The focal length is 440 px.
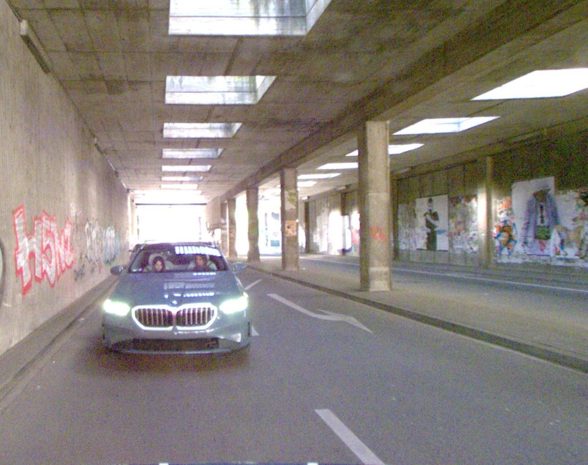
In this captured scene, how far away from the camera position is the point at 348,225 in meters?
33.9

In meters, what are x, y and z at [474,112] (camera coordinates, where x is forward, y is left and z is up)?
(13.90, -4.47, 3.22)

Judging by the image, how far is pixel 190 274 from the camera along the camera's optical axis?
738 cm

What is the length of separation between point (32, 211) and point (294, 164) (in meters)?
11.5

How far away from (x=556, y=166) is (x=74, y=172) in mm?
15862

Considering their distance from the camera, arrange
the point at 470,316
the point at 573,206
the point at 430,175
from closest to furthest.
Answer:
the point at 470,316
the point at 573,206
the point at 430,175

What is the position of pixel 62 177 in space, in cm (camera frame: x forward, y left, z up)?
(868, 506, 123)

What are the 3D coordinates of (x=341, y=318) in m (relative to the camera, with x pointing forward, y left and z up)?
(9.20, -0.76, -1.69)

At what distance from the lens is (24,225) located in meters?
5.99

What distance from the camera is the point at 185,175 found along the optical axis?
73.8 ft

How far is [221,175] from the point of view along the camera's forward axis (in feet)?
75.8

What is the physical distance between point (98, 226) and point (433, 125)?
11865 mm

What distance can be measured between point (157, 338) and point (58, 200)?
17.5ft

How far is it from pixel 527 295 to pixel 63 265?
453 inches

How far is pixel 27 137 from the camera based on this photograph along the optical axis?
6.25 m

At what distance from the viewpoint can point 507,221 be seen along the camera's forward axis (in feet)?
65.9

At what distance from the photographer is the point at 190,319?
4.84 m

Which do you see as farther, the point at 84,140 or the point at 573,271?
the point at 573,271

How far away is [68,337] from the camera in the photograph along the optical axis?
6897 mm

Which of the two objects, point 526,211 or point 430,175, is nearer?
point 526,211

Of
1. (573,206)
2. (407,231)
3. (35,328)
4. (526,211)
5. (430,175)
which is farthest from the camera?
(407,231)

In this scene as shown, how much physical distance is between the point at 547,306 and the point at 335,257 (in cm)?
2143

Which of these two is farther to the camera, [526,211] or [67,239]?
[526,211]
